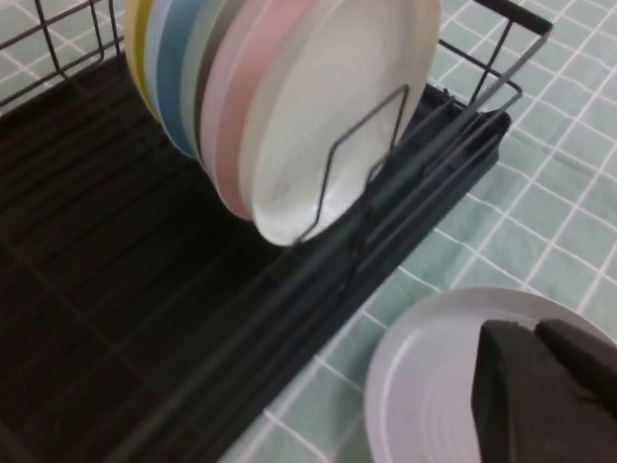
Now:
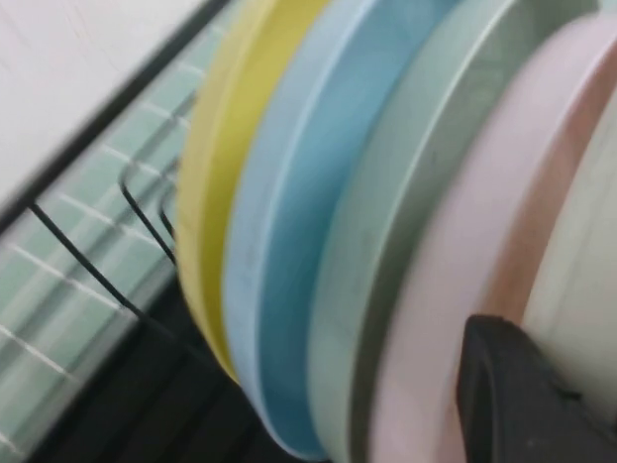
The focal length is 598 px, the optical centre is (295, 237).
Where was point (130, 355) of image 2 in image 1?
[44, 109]
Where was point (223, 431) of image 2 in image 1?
[109, 165]
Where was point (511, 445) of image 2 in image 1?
on the gripper
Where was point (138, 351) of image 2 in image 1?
[51, 108]
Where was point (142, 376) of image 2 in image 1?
[52, 123]
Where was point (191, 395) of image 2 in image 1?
[89, 140]
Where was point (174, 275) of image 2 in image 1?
[90, 66]
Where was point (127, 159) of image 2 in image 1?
out of view
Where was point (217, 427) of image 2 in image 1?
[105, 162]
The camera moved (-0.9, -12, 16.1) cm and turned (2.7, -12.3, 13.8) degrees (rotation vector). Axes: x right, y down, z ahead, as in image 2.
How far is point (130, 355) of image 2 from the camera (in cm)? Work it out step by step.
In image 1: (44, 109)
Lens distortion: small
With the camera's turn undone = (44, 109) rotated by (-2.7, 12.3, -13.8) degrees = (167, 190)
Shift in y = 190 - 355 = -165 px
Pixels from centre = 190 - 237 = -47 px
Depth = (focal length * move down - pixels from centre * move ahead) / shift = (598 * (-12) - (-47) * 16.1) / (-165) = (-7176 - (-756.7)) / (-165) = -6419.3 / (-165) = 38.9 cm
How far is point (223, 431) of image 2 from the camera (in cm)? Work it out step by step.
In image 1: (109, 165)
Lens distortion: small
With the camera's turn undone = (109, 165) rotated by (-2.7, 12.3, -13.8) degrees = (234, 225)
Shift in y = 225 - 431 = -206 px
Pixels from centre = 225 - 237 = -12 px
Depth = (focal length * move down - pixels from centre * move ahead) / shift = (598 * (-12) - (-12) * 16.1) / (-206) = (-7176 - (-193.2)) / (-206) = -6982.8 / (-206) = 33.9 cm
